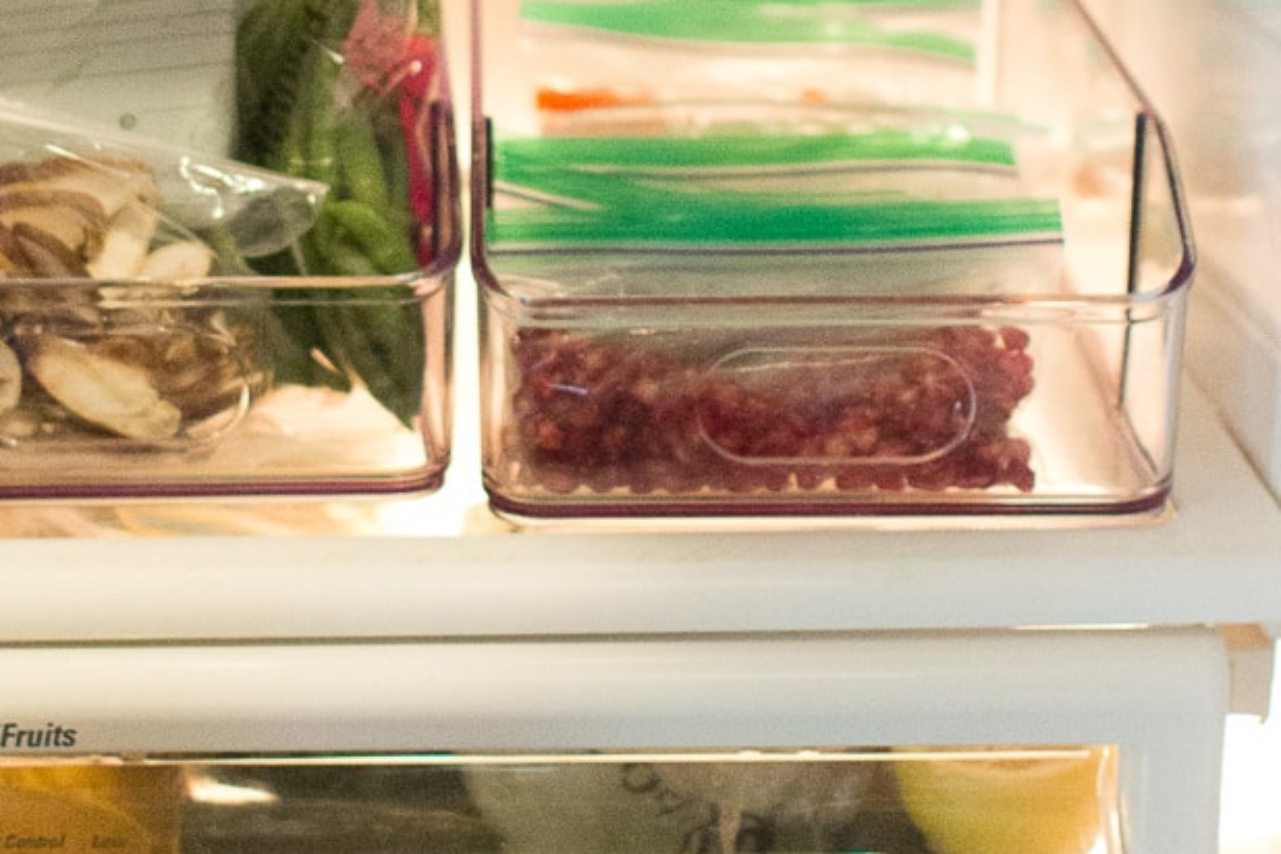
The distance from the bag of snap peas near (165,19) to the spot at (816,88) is 0.3 m.
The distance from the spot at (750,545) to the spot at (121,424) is 0.2 m.
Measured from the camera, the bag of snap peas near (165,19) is 1.3 m away.
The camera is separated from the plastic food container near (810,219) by 1.3 m.
